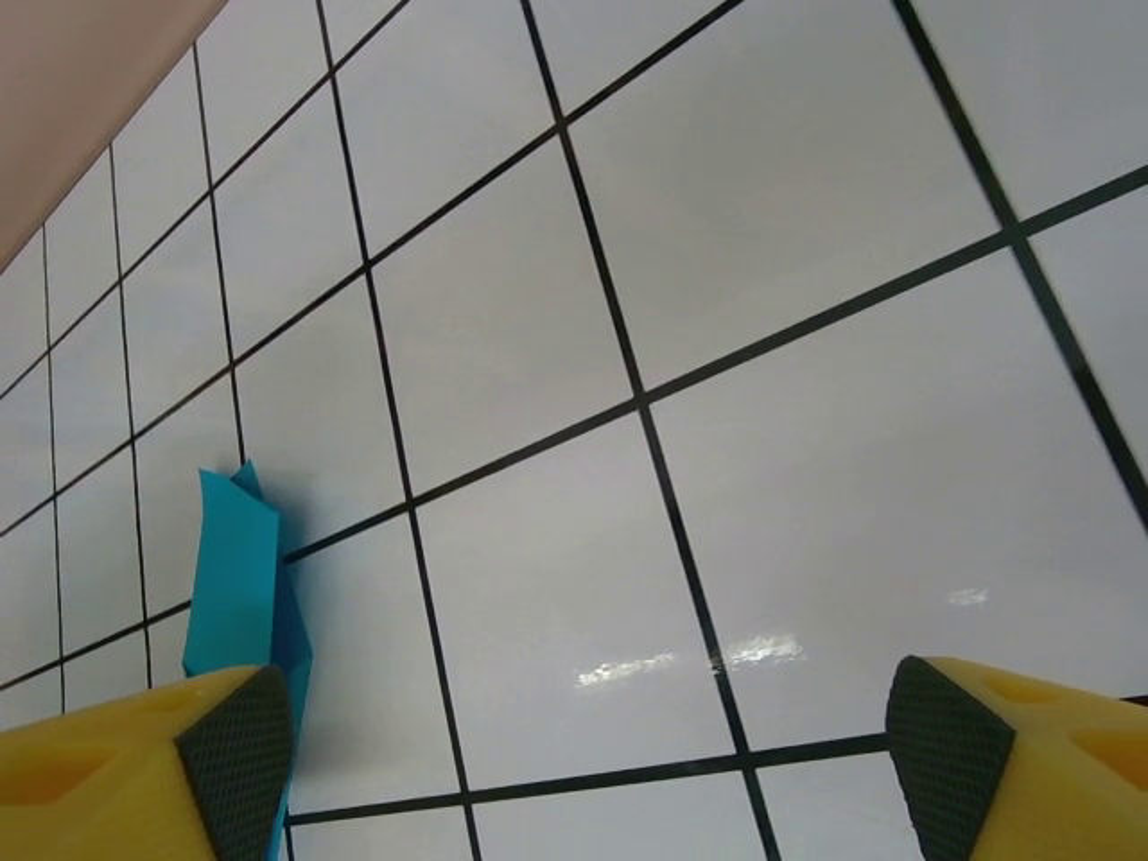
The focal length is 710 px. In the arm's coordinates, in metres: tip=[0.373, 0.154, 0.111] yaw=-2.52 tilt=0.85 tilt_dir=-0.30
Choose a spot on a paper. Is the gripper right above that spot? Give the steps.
Paper: pixel (243, 574)
Going straight down, the gripper lands at: (819, 633)
Gap right in the picture ≈ -0.227 m
Gap up in the picture ≈ 0.016 m
Picture right, in the arm's axes = (cos(yaw), sin(yaw)) = (cos(-2.52), sin(-2.52)) = (-0.813, -0.582)
Picture up, in the arm's axes = (-sin(yaw), cos(yaw)) = (0.582, -0.813)
Move = gap right × picture right + gap up × picture up = -0.227 × (-0.813, -0.582) + 0.016 × (0.582, -0.813) = (0.194, 0.119) m
Goal = tip + move = (0.373, 0.154) + (0.194, 0.119) = (0.567, 0.273) m
Length of the move = √(0.194² + 0.119²) = 0.228 m
Lined up (within 0.02 m)? 0.228 ≥ 0.02, so no
